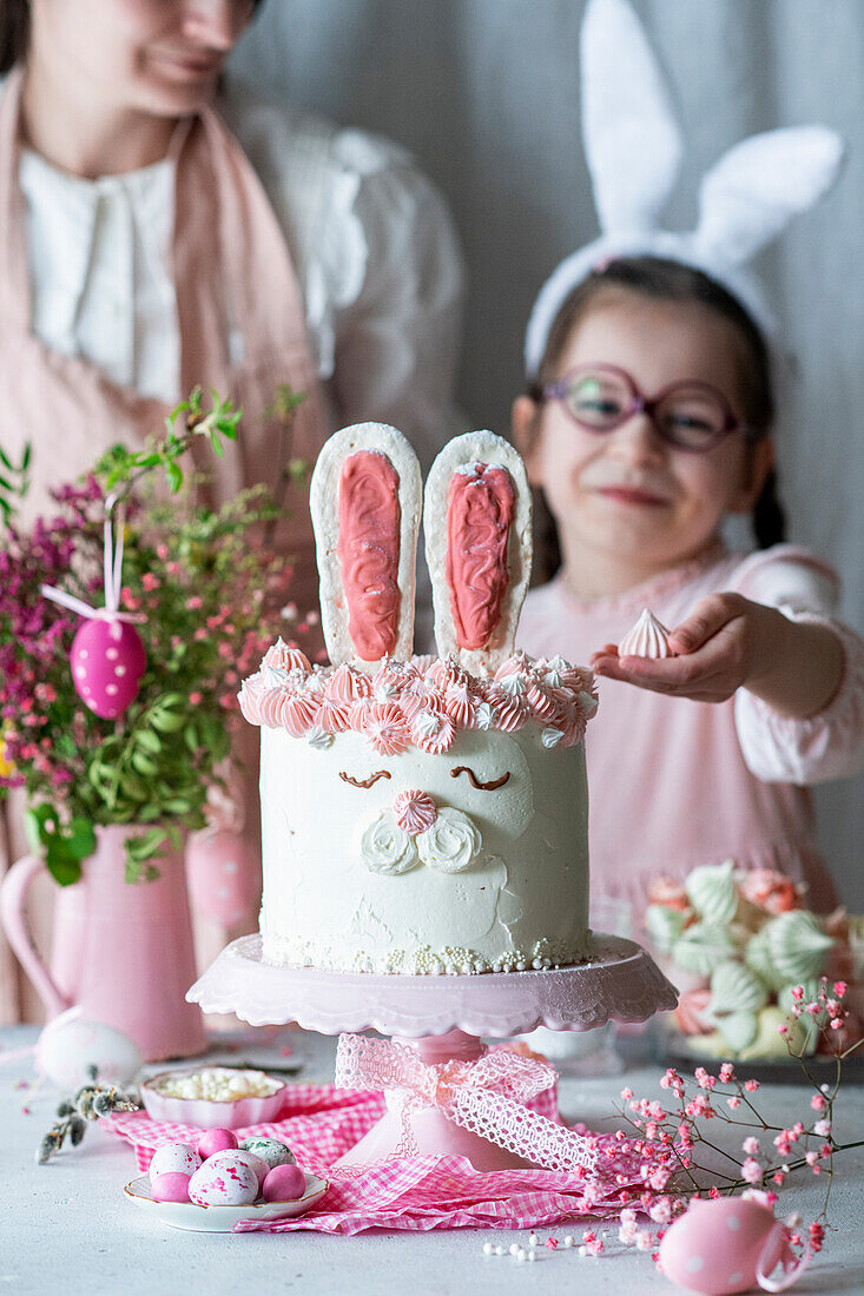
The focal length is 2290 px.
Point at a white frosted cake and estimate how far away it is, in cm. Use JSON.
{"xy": [423, 739], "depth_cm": 104.4}
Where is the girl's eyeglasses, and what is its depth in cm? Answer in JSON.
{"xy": [624, 398], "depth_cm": 150.3}
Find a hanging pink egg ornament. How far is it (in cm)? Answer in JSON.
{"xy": [105, 634], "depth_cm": 123.7}
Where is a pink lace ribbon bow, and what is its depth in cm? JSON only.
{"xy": [472, 1097], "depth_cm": 108.5}
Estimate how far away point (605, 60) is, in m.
1.551
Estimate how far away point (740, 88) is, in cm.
164.1
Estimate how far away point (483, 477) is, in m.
1.093
